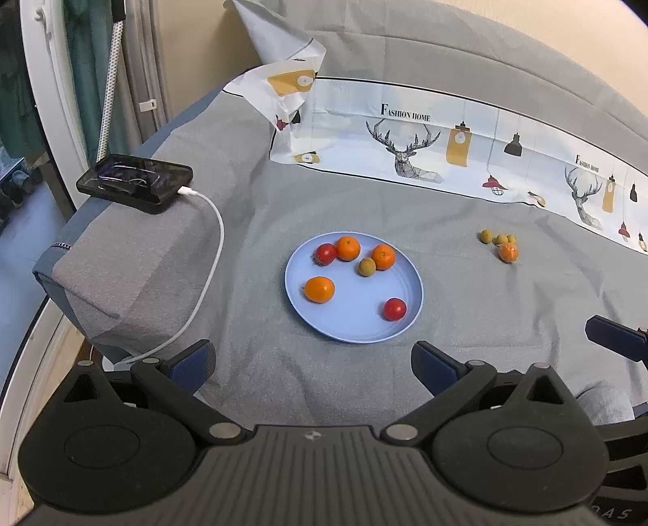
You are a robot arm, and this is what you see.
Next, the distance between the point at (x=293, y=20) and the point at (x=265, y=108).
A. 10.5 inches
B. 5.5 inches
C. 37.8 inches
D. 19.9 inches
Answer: A
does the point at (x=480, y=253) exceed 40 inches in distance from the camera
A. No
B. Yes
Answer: A
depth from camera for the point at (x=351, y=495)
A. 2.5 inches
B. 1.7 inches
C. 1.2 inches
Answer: B
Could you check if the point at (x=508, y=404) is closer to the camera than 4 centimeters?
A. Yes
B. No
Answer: B
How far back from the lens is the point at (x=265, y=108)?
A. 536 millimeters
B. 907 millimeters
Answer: A
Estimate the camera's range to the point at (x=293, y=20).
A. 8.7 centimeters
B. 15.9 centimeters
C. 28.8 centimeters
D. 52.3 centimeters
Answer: D
